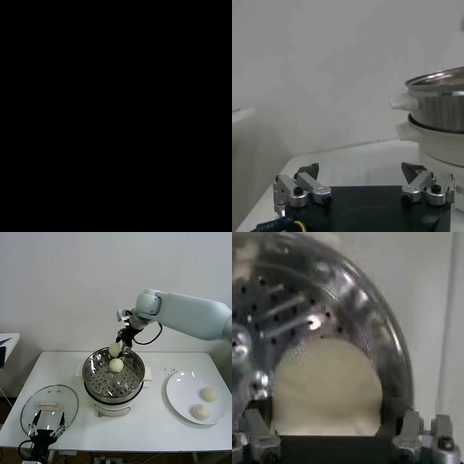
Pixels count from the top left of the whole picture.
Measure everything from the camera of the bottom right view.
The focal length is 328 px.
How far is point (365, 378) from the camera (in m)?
0.224
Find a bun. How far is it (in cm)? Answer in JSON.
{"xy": [324, 389], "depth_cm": 21.8}
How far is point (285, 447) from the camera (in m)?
0.156
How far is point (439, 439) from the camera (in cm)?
15.5
